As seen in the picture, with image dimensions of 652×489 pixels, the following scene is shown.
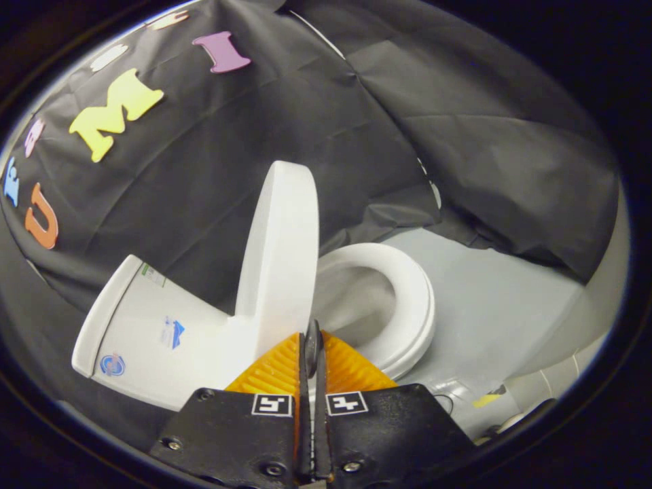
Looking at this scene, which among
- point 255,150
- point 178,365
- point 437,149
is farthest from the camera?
point 255,150

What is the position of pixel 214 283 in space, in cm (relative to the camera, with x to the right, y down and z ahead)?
(-54.9, 22.3, 97.3)

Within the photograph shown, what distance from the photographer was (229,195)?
778mm

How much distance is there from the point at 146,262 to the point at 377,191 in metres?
1.14

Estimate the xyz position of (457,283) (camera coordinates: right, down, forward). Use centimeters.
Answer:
(45.5, 15.0, 64.3)

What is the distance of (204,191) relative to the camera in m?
0.72

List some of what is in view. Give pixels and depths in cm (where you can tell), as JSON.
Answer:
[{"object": "tank", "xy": [139, 325], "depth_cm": 27.0}, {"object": "floor", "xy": [500, 305]}, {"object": "white toilet", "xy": [167, 333], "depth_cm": 32.8}]

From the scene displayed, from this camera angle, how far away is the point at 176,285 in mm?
468

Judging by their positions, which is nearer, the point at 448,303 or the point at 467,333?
the point at 467,333

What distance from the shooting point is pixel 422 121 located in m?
0.54

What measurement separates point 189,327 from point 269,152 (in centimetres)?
72.6

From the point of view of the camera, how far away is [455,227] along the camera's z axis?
809 mm

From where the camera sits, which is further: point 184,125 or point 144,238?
point 144,238

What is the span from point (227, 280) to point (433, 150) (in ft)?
3.61

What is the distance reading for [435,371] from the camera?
45.5cm

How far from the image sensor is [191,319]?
42.8cm

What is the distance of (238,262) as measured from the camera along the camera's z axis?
965 millimetres

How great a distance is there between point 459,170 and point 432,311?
559 millimetres
